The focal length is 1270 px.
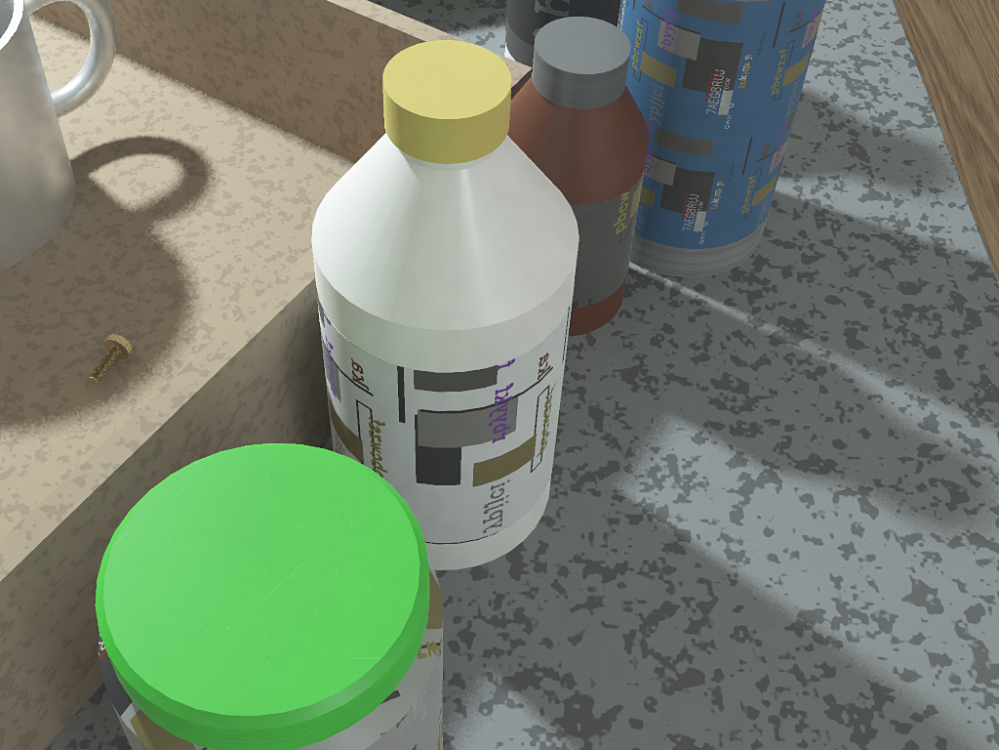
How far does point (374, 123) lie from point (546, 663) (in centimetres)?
22.5

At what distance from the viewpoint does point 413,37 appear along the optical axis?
0.448 meters

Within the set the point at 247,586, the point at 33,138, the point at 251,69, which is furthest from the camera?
the point at 251,69

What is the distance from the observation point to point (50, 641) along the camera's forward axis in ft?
1.086

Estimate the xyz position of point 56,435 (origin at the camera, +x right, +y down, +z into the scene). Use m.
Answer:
(-0.147, 0.020, 0.418)

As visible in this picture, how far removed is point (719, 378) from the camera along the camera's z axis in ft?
1.473

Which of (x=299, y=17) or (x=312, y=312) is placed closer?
(x=312, y=312)

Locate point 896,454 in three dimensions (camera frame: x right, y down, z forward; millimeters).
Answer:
(135, 27, 430)

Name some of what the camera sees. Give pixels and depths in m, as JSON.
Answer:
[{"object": "bottle", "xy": [448, 306], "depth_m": 0.307}]

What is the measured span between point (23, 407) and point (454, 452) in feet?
0.547

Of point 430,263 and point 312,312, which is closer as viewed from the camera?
point 430,263

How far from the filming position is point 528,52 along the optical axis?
53.0 cm

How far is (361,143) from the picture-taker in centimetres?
50.2

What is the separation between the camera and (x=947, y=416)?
44.2 centimetres

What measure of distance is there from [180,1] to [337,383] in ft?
0.763

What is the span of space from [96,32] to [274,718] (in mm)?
334

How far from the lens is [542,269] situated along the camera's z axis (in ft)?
1.036

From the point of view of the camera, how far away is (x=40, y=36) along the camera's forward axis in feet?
1.830
